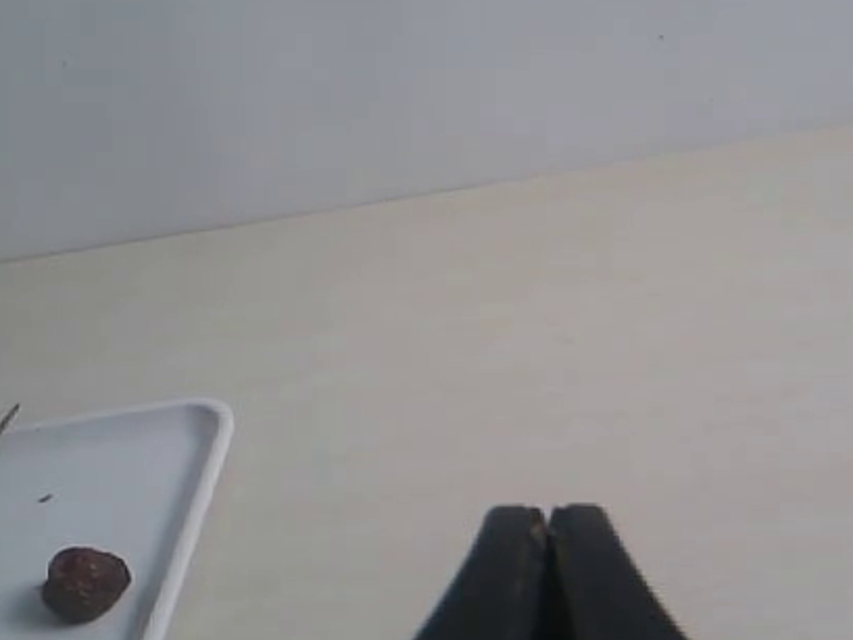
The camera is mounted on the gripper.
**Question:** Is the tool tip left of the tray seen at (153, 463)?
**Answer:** no

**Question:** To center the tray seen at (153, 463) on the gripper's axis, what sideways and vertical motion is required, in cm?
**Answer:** 17.3 cm left and 16.5 cm down

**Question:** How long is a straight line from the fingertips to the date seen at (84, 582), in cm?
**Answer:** 32.2 cm

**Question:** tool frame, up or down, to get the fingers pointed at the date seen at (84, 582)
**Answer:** down

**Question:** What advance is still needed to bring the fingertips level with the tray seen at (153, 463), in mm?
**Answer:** 313 mm

